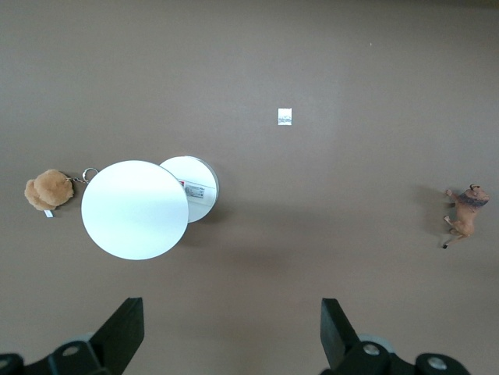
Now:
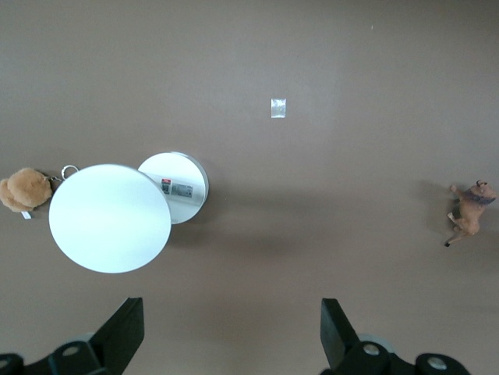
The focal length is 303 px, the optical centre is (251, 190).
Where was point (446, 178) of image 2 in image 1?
[442, 183]
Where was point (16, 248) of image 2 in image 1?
[38, 245]
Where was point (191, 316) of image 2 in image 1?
[200, 312]
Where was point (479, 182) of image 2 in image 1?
[472, 186]
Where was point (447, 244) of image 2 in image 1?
[444, 246]
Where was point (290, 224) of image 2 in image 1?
[295, 225]
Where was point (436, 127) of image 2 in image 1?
[431, 135]
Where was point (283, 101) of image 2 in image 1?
[289, 110]
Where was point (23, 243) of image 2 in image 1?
[44, 240]
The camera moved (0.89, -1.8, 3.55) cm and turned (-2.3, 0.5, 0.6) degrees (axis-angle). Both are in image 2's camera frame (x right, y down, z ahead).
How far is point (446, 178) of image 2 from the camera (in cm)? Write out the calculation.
Match in image 1: (442, 183)
Lens distortion: small
Corrected for the turn = (442, 183) rotated by (2.3, -0.5, -0.6) degrees = (439, 169)
Shift in y = 169 - 178 = -9 px, too small to triangulate
Estimated depth ~ 52.4 cm
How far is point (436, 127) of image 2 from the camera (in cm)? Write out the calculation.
Match in image 1: (431, 135)
Lens distortion: small
Corrected for the turn = (431, 135) rotated by (2.3, -0.5, -0.6) degrees = (428, 121)
Shift in x = 428 - 436 = -8 px, too small to triangulate
Estimated depth ~ 50.7 cm
